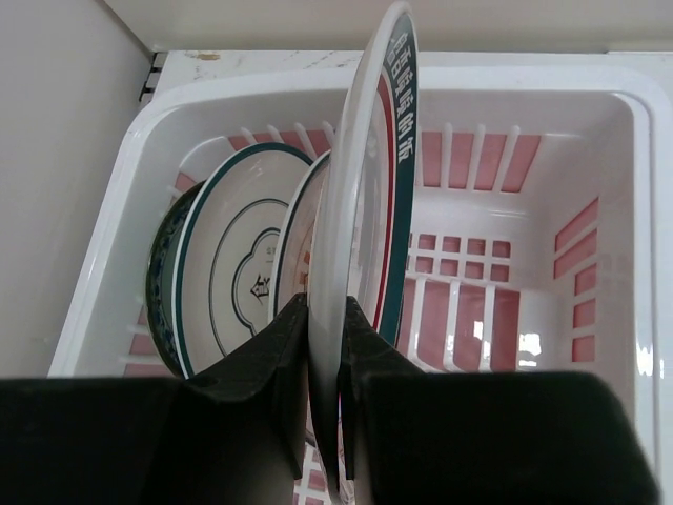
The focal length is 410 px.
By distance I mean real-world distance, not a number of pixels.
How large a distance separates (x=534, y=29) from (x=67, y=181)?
49.6 cm

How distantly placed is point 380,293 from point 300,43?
34.0cm

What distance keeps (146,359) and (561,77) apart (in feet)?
1.010

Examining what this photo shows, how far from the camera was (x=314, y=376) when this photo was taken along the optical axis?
104mm

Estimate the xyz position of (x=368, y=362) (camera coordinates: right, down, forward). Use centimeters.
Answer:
(0.6, 2.1, 8.5)

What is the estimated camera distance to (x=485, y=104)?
0.764ft

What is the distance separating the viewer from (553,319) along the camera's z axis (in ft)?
0.868

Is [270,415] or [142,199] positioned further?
[142,199]

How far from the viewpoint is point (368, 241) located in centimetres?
21.1

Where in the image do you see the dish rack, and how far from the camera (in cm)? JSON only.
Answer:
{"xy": [526, 79], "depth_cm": 21.9}

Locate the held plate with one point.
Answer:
(360,200)

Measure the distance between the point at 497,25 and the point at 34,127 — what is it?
1.503ft

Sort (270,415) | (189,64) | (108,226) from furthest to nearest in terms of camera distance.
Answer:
1. (189,64)
2. (108,226)
3. (270,415)

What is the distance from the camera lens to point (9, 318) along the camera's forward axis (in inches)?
15.84

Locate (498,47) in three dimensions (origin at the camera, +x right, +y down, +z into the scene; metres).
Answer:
(0.157, -0.207, 0.401)

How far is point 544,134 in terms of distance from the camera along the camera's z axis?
0.805 feet

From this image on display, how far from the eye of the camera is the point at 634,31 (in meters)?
0.355

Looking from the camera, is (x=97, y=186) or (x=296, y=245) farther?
(x=97, y=186)

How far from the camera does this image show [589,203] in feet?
0.785
